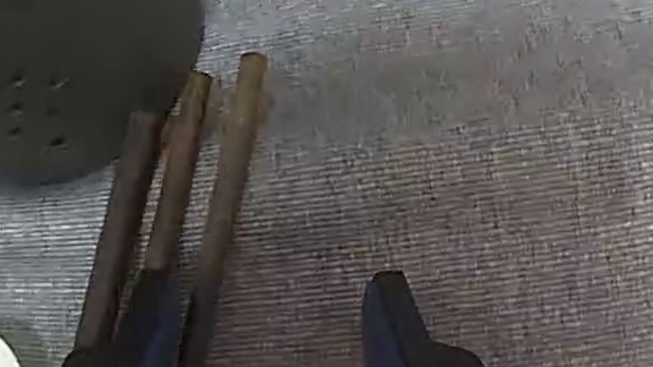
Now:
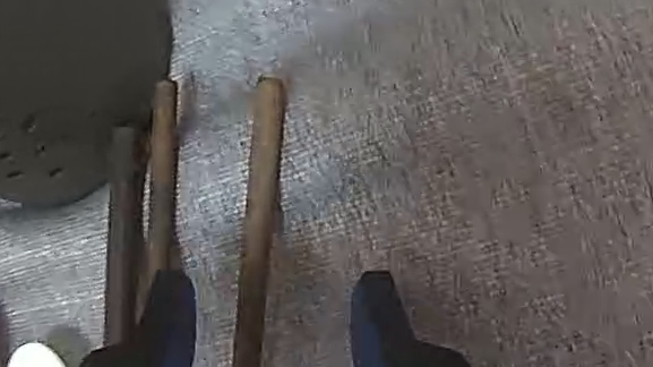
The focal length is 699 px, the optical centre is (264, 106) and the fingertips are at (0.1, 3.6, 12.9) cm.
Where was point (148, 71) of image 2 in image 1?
[178, 62]
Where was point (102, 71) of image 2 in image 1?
[134, 48]
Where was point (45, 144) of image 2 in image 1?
[57, 108]
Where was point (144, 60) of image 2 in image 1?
[175, 49]
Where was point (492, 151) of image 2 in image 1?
[540, 210]
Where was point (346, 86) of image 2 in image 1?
[405, 121]
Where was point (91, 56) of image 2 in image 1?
[128, 28]
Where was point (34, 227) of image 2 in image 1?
[5, 200]
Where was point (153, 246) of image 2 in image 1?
[151, 244]
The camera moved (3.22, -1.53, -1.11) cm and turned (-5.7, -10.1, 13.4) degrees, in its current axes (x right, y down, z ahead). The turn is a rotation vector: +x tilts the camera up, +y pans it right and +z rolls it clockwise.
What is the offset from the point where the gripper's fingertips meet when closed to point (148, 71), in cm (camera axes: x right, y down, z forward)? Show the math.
Match in image 1: (178, 62)
Lens distortion: small
Without the rotation = (178, 62) rotated by (5.7, 10.1, -13.4) degrees = (284, -1)
Parallax in x = 284 − 148 = 136 px
Pixels from centre = 284 − 264 = 20 px
Depth = (focal length × move right − pixels from centre × move ahead) / parallax = (699 × 3.22 − 20 × (-1.11)) / 136 = (2250.78 − (-22.2)) / 136 = 2272.98 / 136 = 16.7 cm
Right of the camera = (x − centre x) × depth / focal length = (148 − 264) × 16.7 / 699 = -2.8 cm
Down from the camera = (y − centre y) × depth / focal length = (71 − 106) × 16.7 / 699 = -0.8 cm
Offset = (right, down, depth) − fingertips = (-2.8, -0.8, 16.7) − (0.1, 3.6, 12.9) = (-2.9, -4.4, 3.8) cm
Between the fingers? no
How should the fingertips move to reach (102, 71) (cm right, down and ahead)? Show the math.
Match in image 1: (134, 48)
Lens distortion: small
Without the rotation = (134, 48) rotated by (5.7, 10.1, -13.4) degrees = (239, -3)
Parallax in x = 239 − 102 = 137 px
Pixels from centre = 239 − 264 = -25 px
Depth = (focal length × move right − pixels from centre × move ahead) / parallax = (699 × 3.22 − (-25) × (-1.11)) / 137 = (2250.78 − 27.75) / 137 = 2223.03 / 137 = 16.2 cm
Right of the camera = (x − centre x) × depth / focal length = (102 − 264) × 16.2 / 699 = -3.8 cm
Down from the camera = (y − centre y) × depth / focal length = (71 − 106) × 16.2 / 699 = -0.8 cm
Offset = (right, down, depth) − fingertips = (-3.8, -0.8, 16.2) − (0.1, 3.6, 12.9) = (-3.9, -4.4, 3.3) cm
Between the fingers? no
